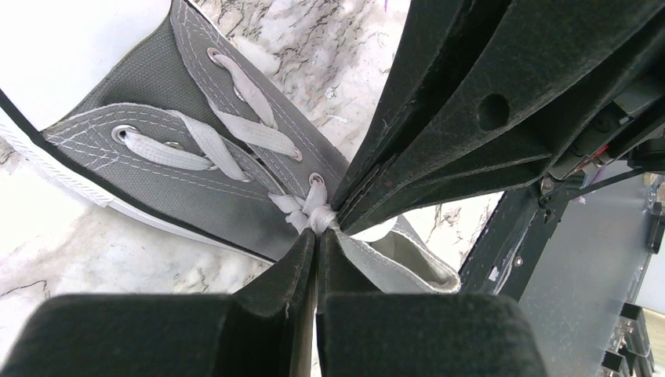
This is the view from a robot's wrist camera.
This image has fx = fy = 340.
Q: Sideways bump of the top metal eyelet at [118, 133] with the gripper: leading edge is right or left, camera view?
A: Left
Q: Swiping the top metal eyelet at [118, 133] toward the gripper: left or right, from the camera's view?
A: Right
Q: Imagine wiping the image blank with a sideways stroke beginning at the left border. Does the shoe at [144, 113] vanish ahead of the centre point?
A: Yes
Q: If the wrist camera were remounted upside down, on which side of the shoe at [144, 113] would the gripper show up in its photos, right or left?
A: Left
